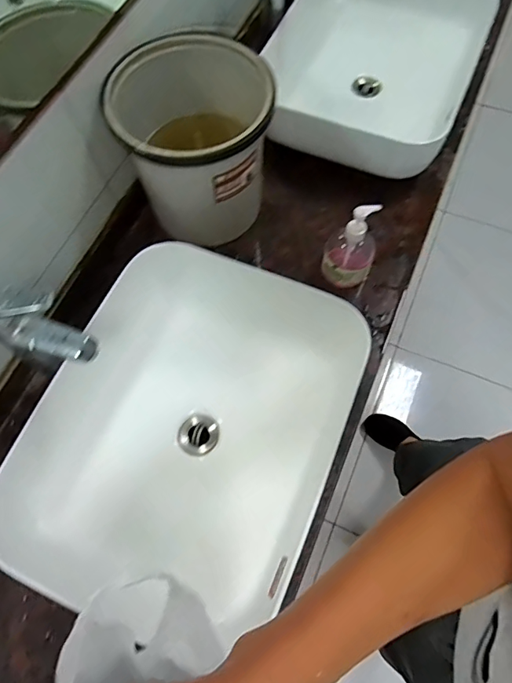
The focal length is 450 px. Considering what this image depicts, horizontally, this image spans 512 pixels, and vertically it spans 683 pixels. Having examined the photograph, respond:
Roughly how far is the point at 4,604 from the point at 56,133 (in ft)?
2.23

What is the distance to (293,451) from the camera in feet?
2.20

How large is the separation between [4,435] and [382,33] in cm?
119.3

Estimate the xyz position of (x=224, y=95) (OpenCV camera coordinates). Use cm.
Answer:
(-5.2, -40.3, 74.2)

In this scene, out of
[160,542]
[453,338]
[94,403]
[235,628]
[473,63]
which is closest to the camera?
[235,628]

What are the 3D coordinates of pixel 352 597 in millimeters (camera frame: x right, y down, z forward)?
(56, 148, 262)

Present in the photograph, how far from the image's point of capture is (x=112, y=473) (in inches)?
26.01

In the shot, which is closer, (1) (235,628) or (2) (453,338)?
(1) (235,628)

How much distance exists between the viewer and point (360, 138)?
2.724 ft

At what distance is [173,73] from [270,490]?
658 mm

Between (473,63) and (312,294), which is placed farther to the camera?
(473,63)

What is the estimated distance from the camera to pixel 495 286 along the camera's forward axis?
1704 millimetres

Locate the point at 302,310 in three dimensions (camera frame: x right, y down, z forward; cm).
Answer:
(7.0, -4.6, 67.9)

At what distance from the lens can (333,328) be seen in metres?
0.67

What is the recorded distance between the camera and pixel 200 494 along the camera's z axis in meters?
0.67

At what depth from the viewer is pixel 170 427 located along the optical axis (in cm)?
70.7

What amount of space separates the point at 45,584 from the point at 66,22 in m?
0.97

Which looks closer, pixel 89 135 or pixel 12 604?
pixel 12 604

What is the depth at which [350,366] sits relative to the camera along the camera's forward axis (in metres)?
0.66

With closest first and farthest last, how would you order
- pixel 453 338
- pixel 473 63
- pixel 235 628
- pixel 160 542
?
1. pixel 235 628
2. pixel 160 542
3. pixel 473 63
4. pixel 453 338

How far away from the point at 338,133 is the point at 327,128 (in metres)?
0.02

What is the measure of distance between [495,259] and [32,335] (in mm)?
1667

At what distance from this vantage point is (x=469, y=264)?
172.3 centimetres
